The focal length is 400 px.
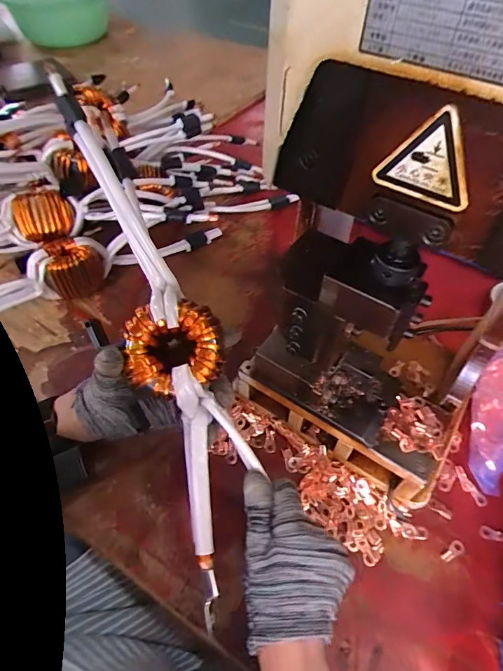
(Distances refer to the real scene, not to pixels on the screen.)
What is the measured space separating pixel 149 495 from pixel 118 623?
0.552 ft

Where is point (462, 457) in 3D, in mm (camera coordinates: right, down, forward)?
(225, 130, 425)

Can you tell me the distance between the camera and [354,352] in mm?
390

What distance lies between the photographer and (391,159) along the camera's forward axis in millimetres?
200

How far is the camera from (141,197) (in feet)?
1.972

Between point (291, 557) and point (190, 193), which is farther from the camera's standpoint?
point (190, 193)

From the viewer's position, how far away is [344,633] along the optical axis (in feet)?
1.077

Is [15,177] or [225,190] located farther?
[225,190]

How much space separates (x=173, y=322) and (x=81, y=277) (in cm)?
30.2

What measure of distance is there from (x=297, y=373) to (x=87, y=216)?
39.7 centimetres

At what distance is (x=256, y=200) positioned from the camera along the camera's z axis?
0.707m

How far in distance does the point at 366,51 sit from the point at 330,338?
0.182m

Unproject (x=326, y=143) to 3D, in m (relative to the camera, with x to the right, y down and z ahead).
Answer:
(0.042, -0.106, 0.220)

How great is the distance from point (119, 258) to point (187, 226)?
0.385ft

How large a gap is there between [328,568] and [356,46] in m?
0.304

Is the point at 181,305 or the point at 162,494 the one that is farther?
the point at 162,494

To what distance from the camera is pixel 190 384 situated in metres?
0.302

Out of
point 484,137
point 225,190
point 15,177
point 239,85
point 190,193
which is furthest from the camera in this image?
point 239,85

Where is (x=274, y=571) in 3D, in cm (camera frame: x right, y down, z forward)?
(1.6, 16.0, 26.9)

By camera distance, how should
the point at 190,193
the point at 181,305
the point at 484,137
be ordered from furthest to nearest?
1. the point at 190,193
2. the point at 181,305
3. the point at 484,137

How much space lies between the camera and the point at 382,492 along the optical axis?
0.397 meters

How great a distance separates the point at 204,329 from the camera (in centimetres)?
30.0

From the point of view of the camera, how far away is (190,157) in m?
0.737
